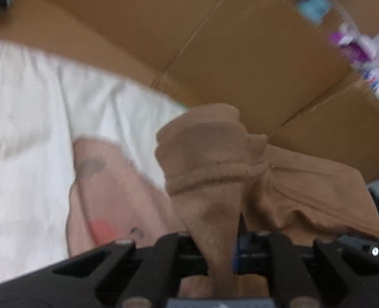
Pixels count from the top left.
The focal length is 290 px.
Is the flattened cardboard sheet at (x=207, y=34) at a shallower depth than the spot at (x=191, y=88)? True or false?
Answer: true
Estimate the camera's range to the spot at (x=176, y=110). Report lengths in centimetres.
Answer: around 35.7cm
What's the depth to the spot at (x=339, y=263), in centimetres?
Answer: around 7.2cm
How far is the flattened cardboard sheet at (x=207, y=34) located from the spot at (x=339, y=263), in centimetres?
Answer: around 30.8cm
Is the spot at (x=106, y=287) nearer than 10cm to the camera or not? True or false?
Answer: true
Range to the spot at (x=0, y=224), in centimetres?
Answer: around 18.6cm
